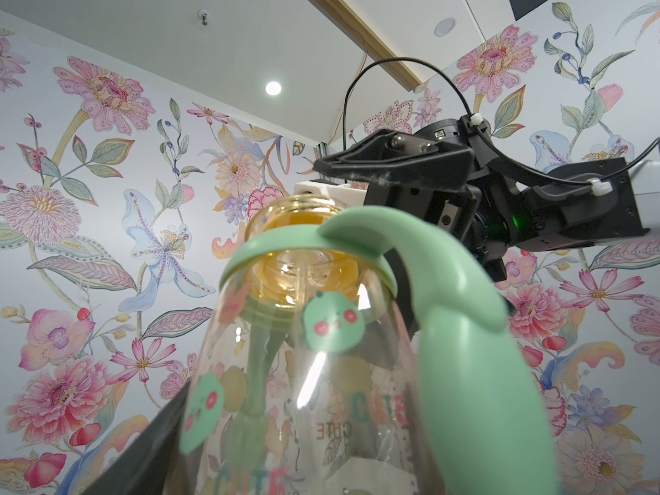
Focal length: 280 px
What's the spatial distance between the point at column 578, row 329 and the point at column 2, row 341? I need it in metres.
about 0.99 metres

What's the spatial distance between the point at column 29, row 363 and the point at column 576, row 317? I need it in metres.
about 0.96 metres

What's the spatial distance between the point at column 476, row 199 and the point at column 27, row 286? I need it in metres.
about 0.62 metres

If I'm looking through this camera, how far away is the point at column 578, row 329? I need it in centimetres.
about 58 centimetres

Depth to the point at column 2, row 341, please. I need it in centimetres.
about 38 centimetres

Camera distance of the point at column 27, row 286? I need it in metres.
about 0.41 metres

